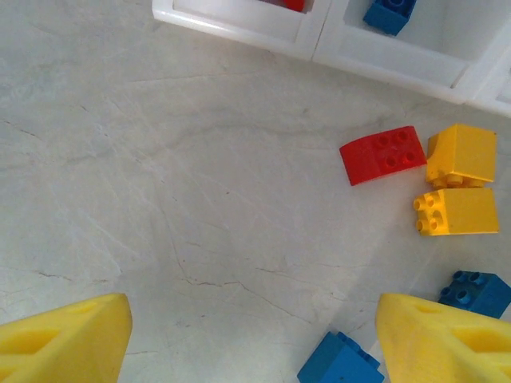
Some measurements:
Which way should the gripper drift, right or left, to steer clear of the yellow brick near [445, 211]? Left.
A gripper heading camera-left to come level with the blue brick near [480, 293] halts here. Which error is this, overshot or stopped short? Overshot.
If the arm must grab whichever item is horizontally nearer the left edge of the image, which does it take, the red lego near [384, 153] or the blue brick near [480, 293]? The red lego.
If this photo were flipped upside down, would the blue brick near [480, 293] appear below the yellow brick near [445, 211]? No.
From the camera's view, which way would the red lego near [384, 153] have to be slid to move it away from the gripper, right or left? Right.
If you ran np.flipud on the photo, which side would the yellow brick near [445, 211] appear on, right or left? Right.
